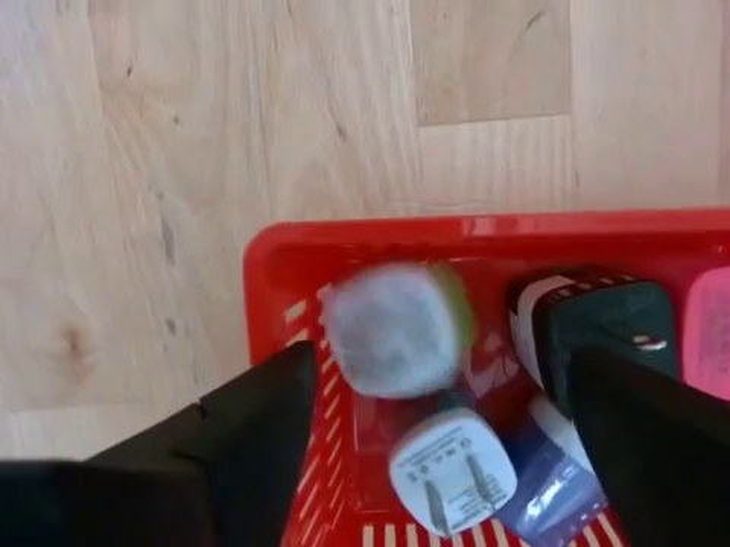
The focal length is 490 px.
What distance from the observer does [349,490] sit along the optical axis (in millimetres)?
161

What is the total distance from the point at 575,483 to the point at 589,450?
0.136 feet

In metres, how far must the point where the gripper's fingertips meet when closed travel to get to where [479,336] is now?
0.047

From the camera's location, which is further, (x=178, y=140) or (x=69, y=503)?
(x=178, y=140)

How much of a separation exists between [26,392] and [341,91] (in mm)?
136

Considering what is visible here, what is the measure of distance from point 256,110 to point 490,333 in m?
0.097

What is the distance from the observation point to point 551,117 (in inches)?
5.66

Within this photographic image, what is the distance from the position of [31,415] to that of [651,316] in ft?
0.605

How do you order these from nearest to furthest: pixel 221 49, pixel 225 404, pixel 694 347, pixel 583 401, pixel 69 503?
pixel 69 503 → pixel 225 404 → pixel 583 401 → pixel 694 347 → pixel 221 49

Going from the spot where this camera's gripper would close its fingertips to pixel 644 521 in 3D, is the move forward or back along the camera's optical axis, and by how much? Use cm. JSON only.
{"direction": "back", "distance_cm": 3.3}

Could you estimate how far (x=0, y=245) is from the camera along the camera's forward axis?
153mm

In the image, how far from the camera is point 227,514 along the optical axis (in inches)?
2.55

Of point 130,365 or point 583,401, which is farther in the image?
point 130,365

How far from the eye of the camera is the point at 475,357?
0.499 feet

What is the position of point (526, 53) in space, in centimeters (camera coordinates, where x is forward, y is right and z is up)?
(14.1, 4.7, 6.4)

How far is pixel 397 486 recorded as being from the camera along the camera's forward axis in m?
0.124

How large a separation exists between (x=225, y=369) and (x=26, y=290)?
6.5 cm

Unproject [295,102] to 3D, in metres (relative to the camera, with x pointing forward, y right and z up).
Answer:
(0.145, -0.020, 0.050)

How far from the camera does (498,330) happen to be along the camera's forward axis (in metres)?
0.150

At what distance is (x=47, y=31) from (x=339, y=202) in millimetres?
95

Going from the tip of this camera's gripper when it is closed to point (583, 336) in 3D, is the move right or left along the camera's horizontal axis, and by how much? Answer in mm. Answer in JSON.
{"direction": "right", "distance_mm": 35}

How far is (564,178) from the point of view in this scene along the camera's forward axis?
0.481ft

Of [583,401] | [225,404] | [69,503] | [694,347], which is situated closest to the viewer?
[69,503]

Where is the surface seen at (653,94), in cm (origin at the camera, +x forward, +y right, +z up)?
(14.2, 8.6, 5.4)

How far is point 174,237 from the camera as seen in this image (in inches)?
5.96

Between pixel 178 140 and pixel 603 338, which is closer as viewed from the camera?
pixel 603 338

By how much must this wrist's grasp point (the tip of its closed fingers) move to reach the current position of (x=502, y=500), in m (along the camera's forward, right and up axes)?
(0.016, 0.019, -0.040)
